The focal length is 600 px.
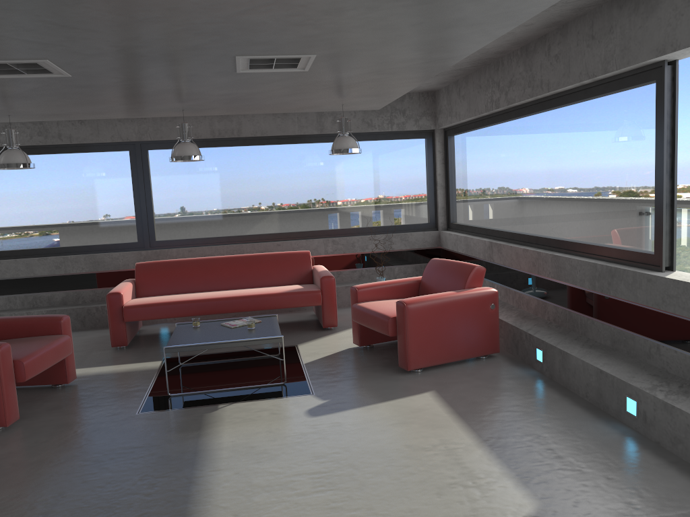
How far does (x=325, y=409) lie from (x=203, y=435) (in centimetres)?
94

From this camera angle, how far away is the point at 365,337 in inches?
245

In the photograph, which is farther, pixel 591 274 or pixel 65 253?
pixel 65 253

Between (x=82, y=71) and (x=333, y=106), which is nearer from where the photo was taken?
(x=82, y=71)

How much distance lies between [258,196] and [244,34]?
505 cm

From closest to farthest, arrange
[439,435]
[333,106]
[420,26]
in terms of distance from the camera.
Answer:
[420,26], [439,435], [333,106]

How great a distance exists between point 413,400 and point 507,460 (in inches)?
46.4

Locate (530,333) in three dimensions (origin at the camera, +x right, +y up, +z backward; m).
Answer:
(1.67, -0.68, -5.38)

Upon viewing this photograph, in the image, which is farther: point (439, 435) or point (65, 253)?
point (65, 253)

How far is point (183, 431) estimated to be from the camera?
14.2 ft

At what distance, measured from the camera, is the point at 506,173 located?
6.95m

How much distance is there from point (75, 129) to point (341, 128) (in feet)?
12.1

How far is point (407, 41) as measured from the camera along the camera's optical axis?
3.97m

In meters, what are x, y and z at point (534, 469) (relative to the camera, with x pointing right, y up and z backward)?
(1.11, -1.24, -3.51)

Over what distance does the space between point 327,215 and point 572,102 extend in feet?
13.7

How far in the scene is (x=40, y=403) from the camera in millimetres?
5111

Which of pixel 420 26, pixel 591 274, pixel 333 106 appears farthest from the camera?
pixel 333 106

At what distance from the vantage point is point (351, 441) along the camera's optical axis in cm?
401

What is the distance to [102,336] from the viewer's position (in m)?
7.45

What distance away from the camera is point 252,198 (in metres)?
8.56

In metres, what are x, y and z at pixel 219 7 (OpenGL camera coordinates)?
(-0.63, 1.27, -3.02)

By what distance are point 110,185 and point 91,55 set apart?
4612 mm

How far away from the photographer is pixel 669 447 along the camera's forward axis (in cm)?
364
